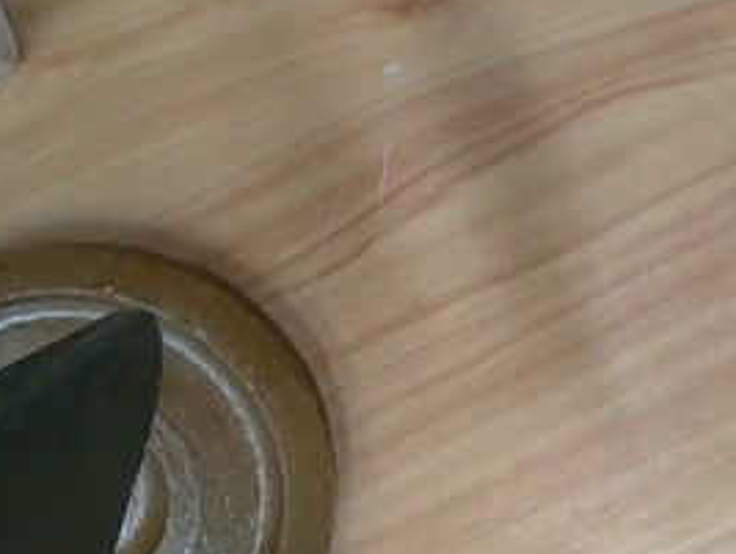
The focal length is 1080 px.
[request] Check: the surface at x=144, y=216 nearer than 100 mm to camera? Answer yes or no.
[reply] No
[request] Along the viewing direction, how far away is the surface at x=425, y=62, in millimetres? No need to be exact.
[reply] 235 mm
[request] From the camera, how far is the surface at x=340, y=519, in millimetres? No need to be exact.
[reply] 246 mm
